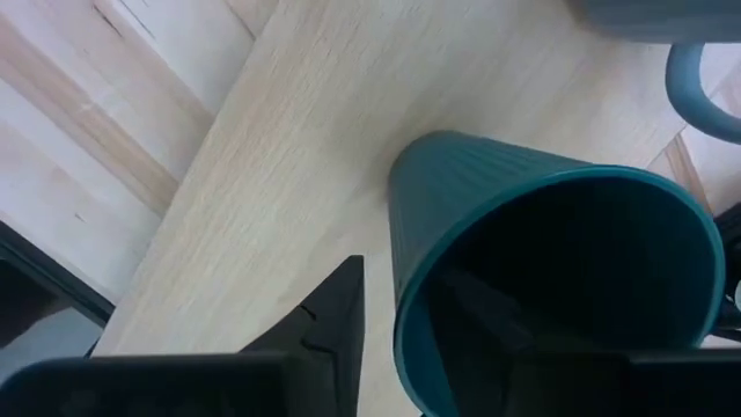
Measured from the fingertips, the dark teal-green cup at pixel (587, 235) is 6.5 centimetres away.
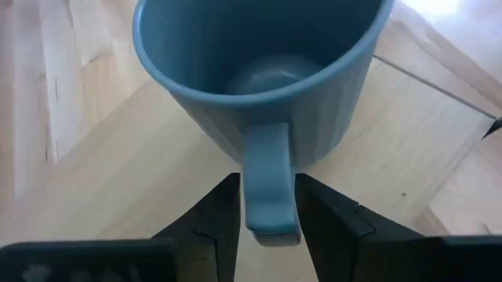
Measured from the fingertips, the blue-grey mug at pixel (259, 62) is 7.4 centimetres away.
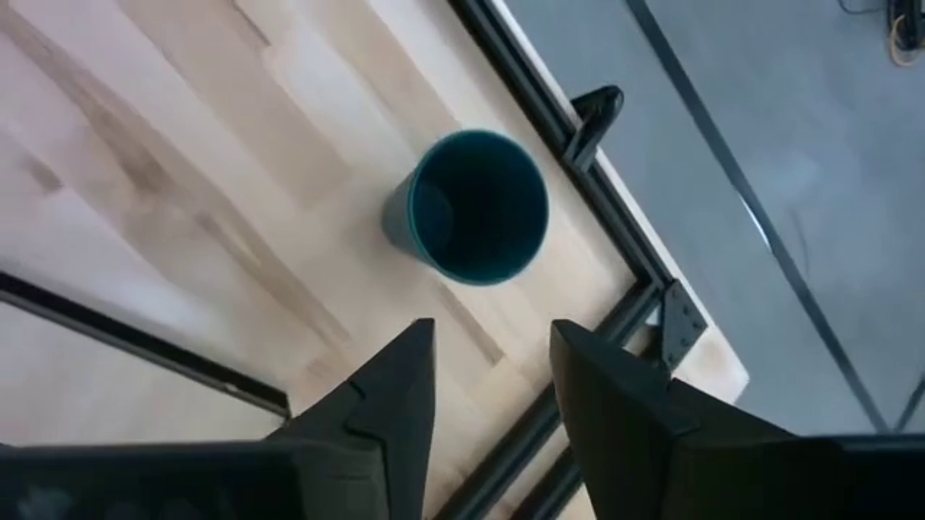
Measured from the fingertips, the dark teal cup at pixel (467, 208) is 23.6 centimetres away.
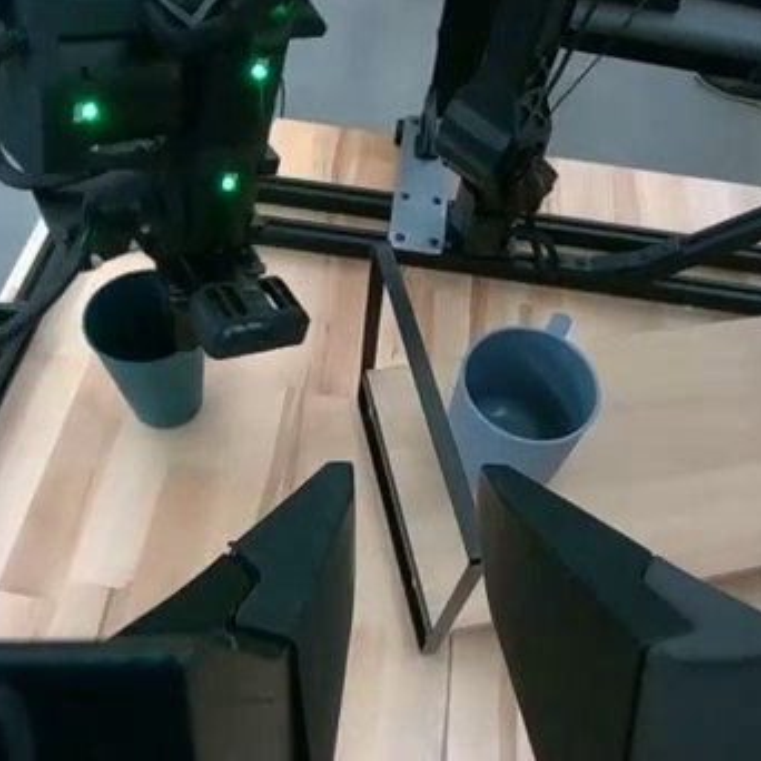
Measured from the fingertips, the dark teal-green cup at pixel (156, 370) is 39.1 centimetres away.
